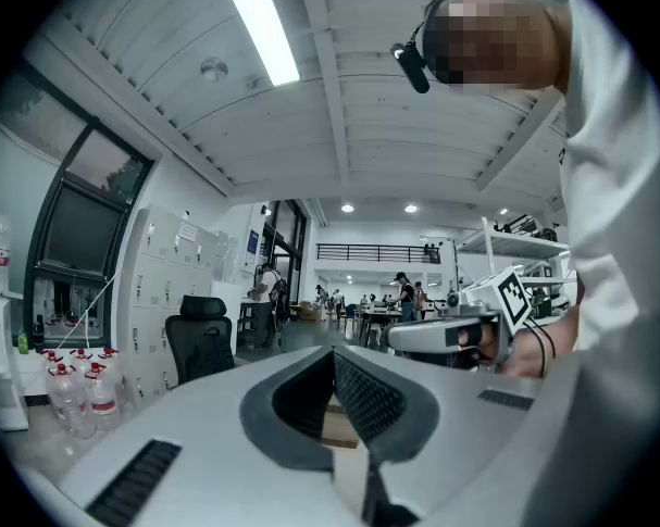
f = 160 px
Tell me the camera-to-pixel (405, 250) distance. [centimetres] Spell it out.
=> five hundred thirty-six centimetres
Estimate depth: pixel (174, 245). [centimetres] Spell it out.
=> one hundred twenty centimetres
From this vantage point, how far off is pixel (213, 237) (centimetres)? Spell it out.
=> one hundred seventy-one centimetres
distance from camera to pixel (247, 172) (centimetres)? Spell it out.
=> two hundred seven centimetres
